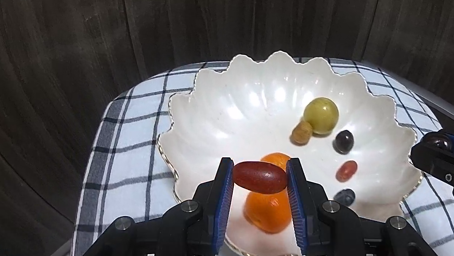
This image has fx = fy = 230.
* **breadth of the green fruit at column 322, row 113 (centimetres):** 4.1
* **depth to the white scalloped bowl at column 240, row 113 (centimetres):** 30.5
